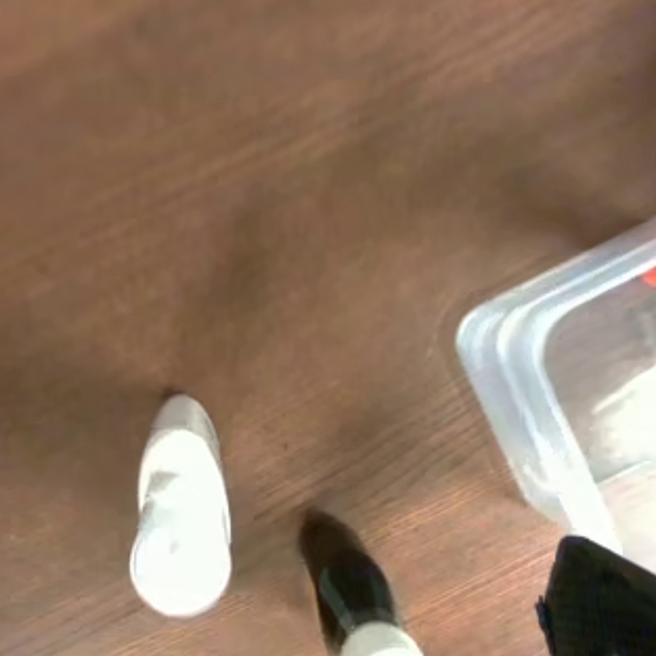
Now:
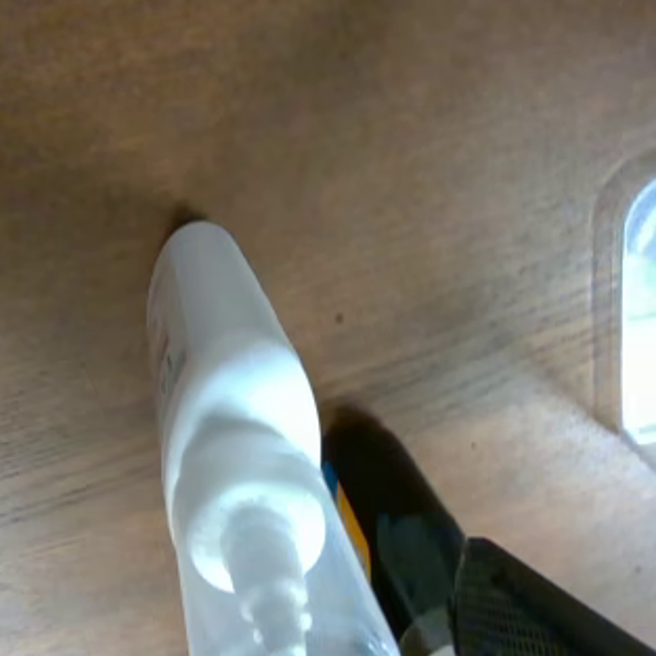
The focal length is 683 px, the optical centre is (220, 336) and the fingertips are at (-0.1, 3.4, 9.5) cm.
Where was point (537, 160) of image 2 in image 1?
[387, 321]
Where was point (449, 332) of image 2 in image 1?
[366, 444]
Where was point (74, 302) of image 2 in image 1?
[111, 462]
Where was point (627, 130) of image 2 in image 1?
[439, 293]
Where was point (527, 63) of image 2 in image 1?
[357, 267]
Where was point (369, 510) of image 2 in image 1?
[317, 572]
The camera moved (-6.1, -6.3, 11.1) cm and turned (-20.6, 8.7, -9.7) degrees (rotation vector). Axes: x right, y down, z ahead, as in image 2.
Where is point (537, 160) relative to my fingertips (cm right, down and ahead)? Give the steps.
Same point in image 1: (387, 321)
Lens distortion: small
With the camera's turn undone = (387, 321) rotated by (20.6, -8.7, 9.7) degrees = (309, 89)
Shift in x = 309 − 537 = -228 px
Pixels from centre = 309 − 220 = 89 px
Depth = (focal length × move right − pixels from centre × move ahead) / shift = (683 × (-6.1) − 89 × 11.1) / (-228) = (-4166.3 − 987.9) / (-228) = -5154.2 / (-228) = 22.6 cm
Right of the camera = (x − centre x) × depth / focal length = (537 − 220) × 22.6 / 683 = 10.5 cm
Down from the camera = (y − centre y) × depth / focal length = (160 − 336) × 22.6 / 683 = -5.8 cm
From the fingertips = (right, down, depth) − fingertips = (10.5, -5.8, 22.6) − (-0.1, 3.4, 9.5) = (10.6, -9.2, 13.1) cm
Between the fingers? no
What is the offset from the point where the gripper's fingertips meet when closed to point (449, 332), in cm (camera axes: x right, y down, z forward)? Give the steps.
Same point in image 1: (366, 444)
Lens distortion: small
With the camera's turn undone = (366, 444) rotated by (20.6, -8.7, 9.7) degrees = (261, 211)
Shift in x = 261 − 449 = -188 px
Pixels from centre = 261 − 220 = 41 px
Depth = (focal length × move right − pixels from centre × move ahead) / shift = (683 × (-6.1) − 41 × 11.1) / (-188) = (-4166.3 − 455.1) / (-188) = -4621.4 / (-188) = 24.6 cm
Right of the camera = (x − centre x) × depth / focal length = (449 − 220) × 24.6 / 683 = 8.2 cm
Down from the camera = (y − centre y) × depth / focal length = (332 − 336) × 24.6 / 683 = -0.1 cm
From the fingertips = (right, down, depth) − fingertips = (8.2, -0.1, 24.6) − (-0.1, 3.4, 9.5) = (8.3, -3.5, 15.1) cm
Between the fingers? no
